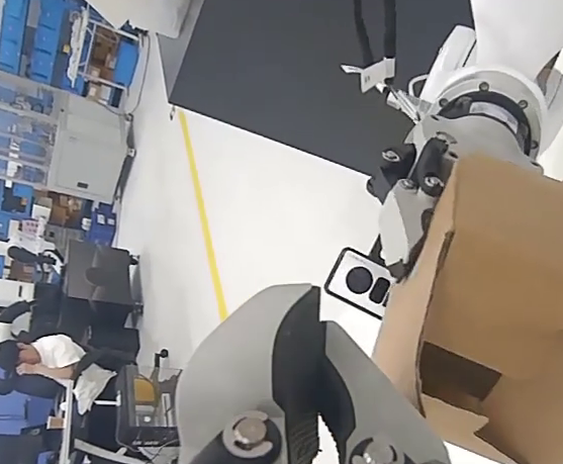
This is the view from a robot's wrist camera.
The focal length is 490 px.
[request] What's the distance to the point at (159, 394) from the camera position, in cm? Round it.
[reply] 305 centimetres
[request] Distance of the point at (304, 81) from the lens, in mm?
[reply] 1129 millimetres
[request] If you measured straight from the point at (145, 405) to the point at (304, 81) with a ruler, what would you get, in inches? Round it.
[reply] 97 inches
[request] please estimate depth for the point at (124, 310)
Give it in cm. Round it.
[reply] 446 centimetres
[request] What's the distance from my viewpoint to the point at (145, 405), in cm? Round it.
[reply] 295 centimetres
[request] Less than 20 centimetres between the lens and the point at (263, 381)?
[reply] Yes
